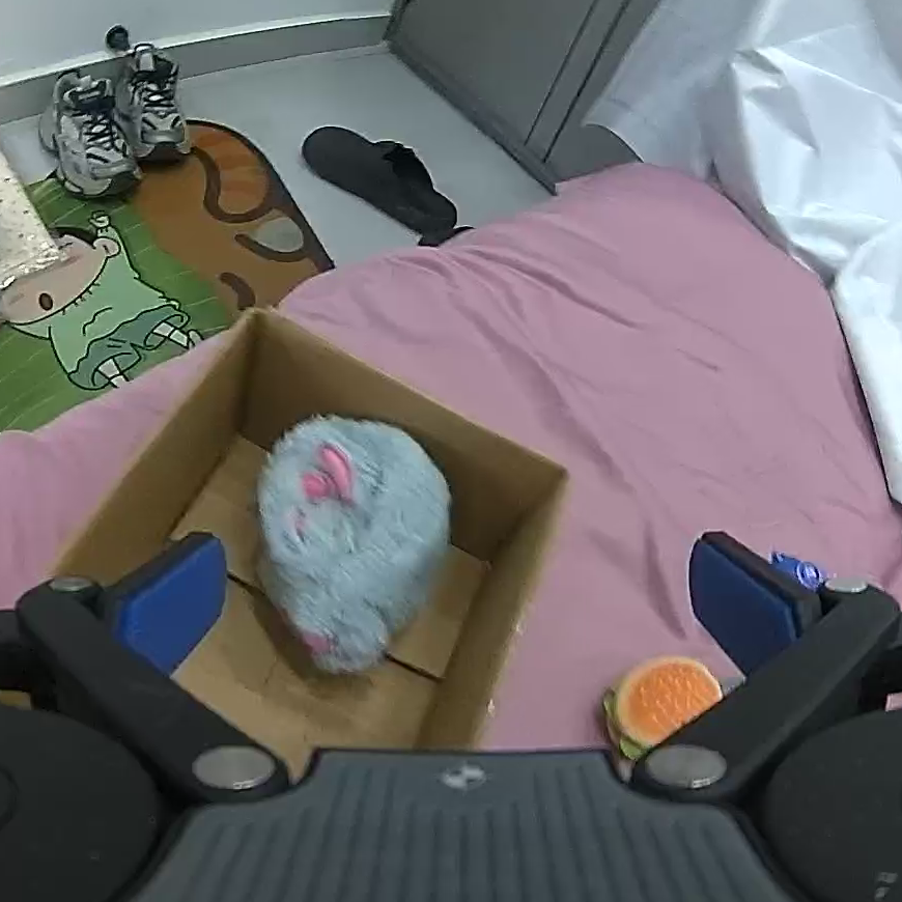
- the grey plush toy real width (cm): 7.1
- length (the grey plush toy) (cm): 10.1
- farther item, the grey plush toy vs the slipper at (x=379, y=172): slipper
